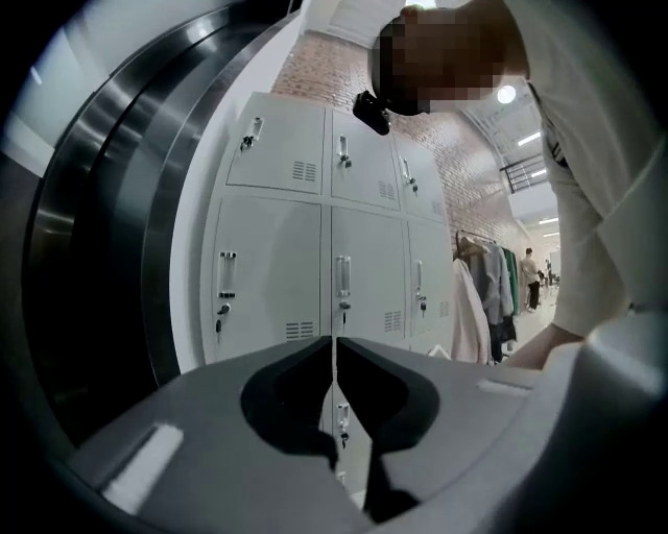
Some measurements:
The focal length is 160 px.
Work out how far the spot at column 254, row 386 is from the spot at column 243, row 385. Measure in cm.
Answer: 0.5 cm.
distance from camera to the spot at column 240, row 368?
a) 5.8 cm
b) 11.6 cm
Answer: a) 5.8 cm
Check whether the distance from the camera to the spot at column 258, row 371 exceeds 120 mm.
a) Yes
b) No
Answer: b) No
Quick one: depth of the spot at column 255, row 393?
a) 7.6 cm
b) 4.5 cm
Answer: b) 4.5 cm
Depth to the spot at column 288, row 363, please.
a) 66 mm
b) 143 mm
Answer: a) 66 mm
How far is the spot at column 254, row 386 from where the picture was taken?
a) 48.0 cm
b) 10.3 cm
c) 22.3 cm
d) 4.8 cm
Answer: d) 4.8 cm
